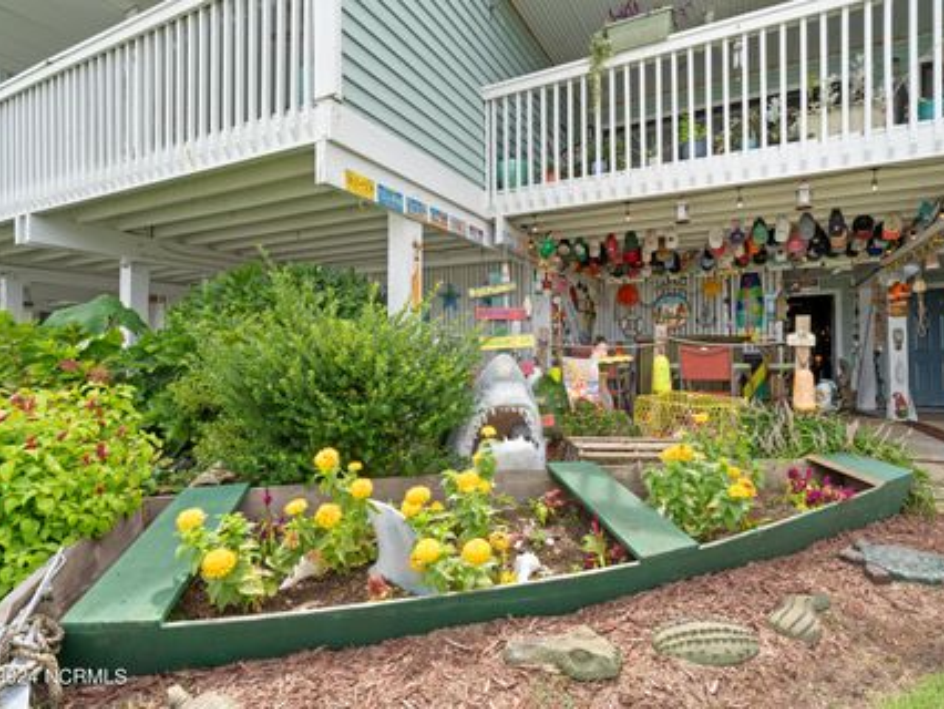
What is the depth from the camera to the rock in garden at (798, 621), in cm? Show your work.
Opposite edges: (767, 620), (822, 620)
Physical size parallel to the image plane: about 19.0 cm
Apparent size = 822 - 767 = 55 px
Focal length: about 500 px
Depth = focal length * physical size / apparent size = 500 * 19.0 / 55 = 172.7 cm
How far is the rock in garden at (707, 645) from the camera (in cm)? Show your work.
Opposite edges: (652, 643), (760, 643)
Physical size parallel to the image plane: about 33.4 cm
Apparent size = 760 - 652 = 108 px
Depth = focal length * physical size / apparent size = 500 * 33.4 / 108 = 154.6 cm
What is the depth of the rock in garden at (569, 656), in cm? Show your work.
Opposite edges: (507, 641), (621, 668)
Physical size parallel to the image plane: about 34.5 cm
Apparent size = sqrt((621 - 507)^2 + (668 - 641)^2) = 117 px
Depth = focal length * physical size / apparent size = 500 * 34.5 / 117 = 147.4 cm
